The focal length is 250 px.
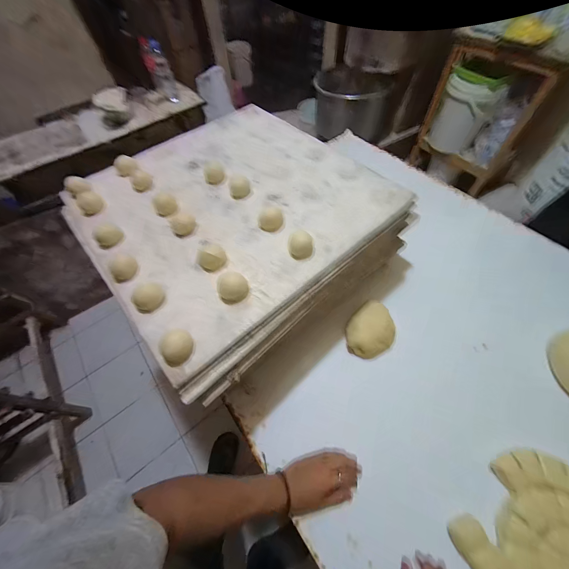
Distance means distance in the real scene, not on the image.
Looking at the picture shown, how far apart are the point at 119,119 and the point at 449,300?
6.130ft

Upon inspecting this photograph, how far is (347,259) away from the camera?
0.47 metres

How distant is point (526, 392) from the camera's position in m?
0.78

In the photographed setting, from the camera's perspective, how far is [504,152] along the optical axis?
5.541 ft

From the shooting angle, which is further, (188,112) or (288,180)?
(188,112)

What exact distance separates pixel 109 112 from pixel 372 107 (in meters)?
1.67

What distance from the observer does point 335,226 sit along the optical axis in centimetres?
49.1

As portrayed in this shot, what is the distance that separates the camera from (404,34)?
1.55 meters

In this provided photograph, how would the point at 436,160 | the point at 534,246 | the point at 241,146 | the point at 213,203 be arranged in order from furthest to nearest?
1. the point at 436,160
2. the point at 534,246
3. the point at 241,146
4. the point at 213,203

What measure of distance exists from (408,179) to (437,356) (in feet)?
2.32

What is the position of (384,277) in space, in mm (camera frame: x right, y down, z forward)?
(290, -20, 721)

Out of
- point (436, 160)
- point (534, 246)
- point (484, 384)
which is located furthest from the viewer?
point (436, 160)

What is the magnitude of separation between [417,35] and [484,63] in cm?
43.2

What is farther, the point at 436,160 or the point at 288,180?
the point at 436,160

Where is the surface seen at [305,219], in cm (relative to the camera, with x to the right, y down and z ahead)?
(4.3, -13.3, 51.1)

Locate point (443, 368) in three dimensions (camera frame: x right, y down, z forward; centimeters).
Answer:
(62.6, 33.0, 98.1)

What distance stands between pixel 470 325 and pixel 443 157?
1627mm

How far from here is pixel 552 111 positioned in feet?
5.05

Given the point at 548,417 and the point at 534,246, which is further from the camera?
the point at 534,246

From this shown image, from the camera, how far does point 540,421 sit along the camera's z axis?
718 mm

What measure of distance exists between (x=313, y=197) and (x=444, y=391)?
0.91 meters

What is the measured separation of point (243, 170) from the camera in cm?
59.8

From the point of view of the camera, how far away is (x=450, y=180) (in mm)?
2006
